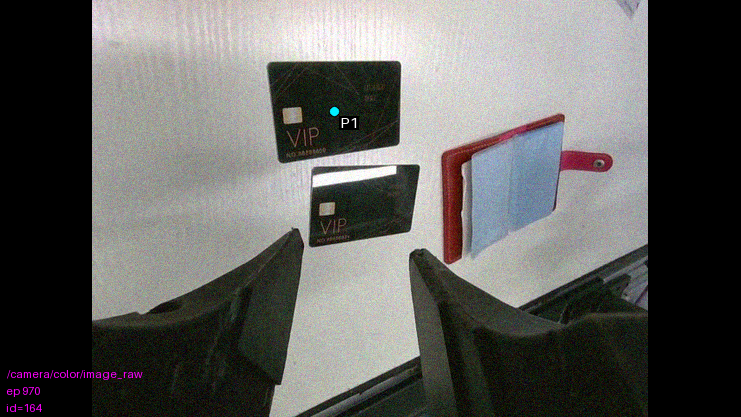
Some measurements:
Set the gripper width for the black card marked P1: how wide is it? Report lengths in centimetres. ~5.3 cm.
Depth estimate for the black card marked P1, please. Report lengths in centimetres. ~20.2 cm.
